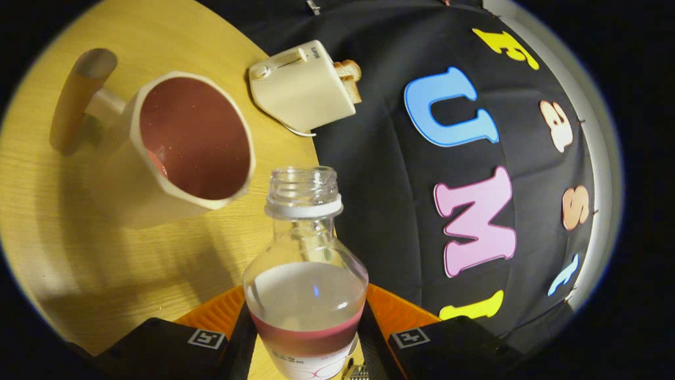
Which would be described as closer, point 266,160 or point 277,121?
point 266,160

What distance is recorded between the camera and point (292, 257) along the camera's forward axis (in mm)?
92

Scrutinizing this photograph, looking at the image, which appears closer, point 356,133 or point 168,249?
point 168,249

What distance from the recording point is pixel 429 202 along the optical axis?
62.1 cm

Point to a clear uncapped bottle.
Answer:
(305,290)

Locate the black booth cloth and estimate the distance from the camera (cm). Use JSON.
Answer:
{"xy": [384, 197], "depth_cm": 65.0}

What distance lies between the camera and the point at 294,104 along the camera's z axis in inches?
13.86

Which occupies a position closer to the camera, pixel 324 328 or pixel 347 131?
pixel 324 328

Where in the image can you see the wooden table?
(100, 264)

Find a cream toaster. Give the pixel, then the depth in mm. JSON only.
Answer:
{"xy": [302, 85], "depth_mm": 310}

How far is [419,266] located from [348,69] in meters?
0.655

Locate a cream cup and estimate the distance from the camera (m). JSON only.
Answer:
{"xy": [173, 151], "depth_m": 0.126}

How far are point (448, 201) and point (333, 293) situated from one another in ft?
2.051

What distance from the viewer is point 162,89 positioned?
0.068 m

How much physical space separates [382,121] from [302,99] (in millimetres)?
373

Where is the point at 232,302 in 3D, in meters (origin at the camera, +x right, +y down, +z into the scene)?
(-0.060, 0.077, 0.101)

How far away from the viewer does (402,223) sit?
63.8 centimetres

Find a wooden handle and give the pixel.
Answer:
(77, 98)

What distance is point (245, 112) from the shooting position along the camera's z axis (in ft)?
1.044

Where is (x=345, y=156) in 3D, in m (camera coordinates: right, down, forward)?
(0.027, -0.119, 0.672)

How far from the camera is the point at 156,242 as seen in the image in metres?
0.119

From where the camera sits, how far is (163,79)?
0.062 meters

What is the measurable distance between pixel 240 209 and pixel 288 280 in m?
0.181
